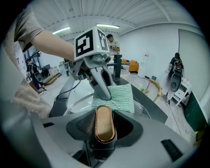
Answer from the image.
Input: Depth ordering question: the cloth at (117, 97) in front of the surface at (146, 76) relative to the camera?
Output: Yes
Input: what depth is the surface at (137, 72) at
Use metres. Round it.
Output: Approx. 2.68 metres
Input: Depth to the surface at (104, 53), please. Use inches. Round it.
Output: Approx. 5 inches
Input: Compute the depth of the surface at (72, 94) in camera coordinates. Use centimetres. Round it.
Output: Approx. 27 centimetres
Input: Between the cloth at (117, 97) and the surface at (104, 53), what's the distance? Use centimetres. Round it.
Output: Approx. 13 centimetres
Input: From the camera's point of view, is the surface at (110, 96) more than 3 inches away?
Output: Yes
